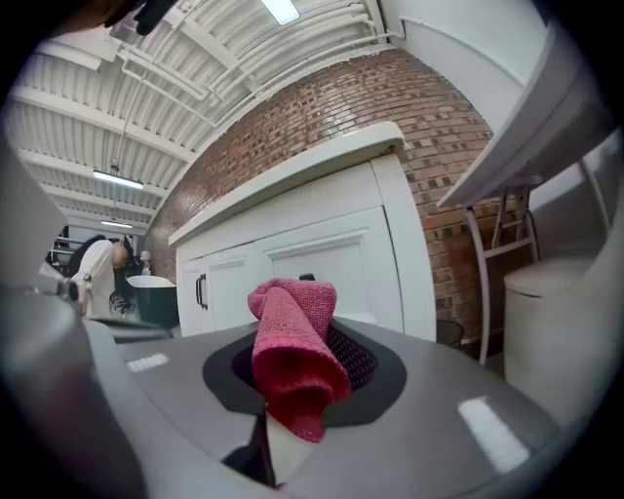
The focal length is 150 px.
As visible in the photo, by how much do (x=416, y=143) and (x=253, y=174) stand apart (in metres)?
1.209

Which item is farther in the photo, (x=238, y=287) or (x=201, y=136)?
(x=201, y=136)

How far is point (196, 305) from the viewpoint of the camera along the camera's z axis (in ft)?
1.622

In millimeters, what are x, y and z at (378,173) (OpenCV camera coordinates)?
(118, -128, 233)

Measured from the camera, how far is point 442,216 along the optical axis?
0.554 metres

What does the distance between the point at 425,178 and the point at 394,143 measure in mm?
604

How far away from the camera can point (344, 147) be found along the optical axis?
8.96 inches

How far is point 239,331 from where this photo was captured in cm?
7.6

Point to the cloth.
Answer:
(291, 356)

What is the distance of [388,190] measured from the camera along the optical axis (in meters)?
0.224

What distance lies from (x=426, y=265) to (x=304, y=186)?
26.8 centimetres

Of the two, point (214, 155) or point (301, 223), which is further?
point (214, 155)

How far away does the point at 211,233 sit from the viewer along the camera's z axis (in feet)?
1.528

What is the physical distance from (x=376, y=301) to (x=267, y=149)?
136.6 centimetres

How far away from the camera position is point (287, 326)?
0.063 meters

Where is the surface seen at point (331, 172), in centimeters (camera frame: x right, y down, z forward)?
(3.8, -14.5, 27.4)

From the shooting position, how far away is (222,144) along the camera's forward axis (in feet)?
5.194

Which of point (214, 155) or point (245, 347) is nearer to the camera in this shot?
point (245, 347)
